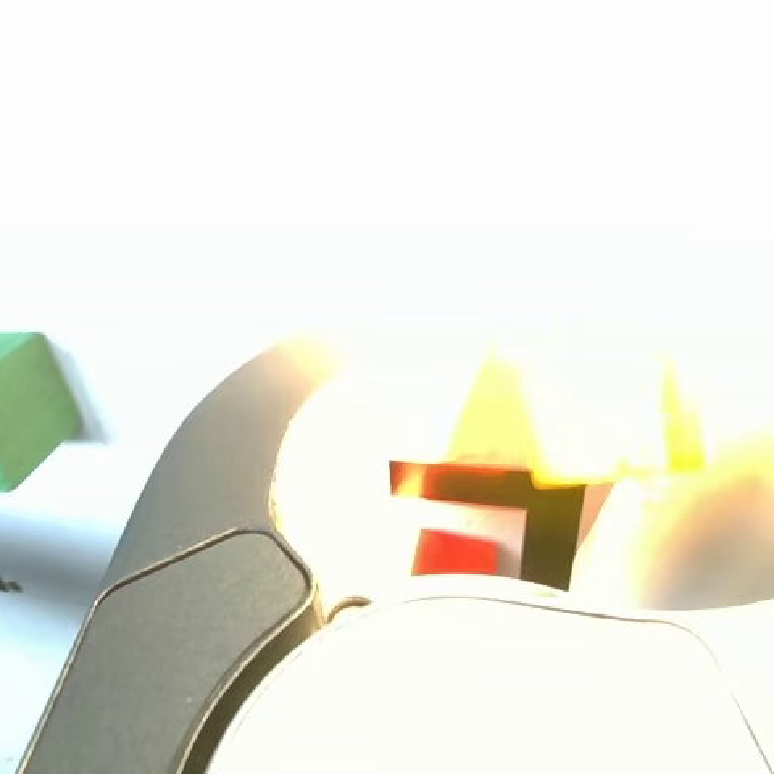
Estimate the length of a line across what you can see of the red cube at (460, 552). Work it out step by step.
Real size ≈ 3.0 cm
Edge pixels: (416, 552), (499, 552)
Size in pixels = 499 - 416 = 83 px
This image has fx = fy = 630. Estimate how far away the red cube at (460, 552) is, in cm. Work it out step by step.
Distance from the camera = focal length × real size / size in pixels = 630 × 3.0 / 83 = 22.8 cm
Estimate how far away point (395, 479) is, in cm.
22.1
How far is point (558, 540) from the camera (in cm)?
22.1
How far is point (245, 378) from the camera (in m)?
0.096
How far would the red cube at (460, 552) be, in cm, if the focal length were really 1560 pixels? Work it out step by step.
Distance from the camera = focal length × real size / size in pixels = 1560 × 3.0 / 83 = 56.4 cm
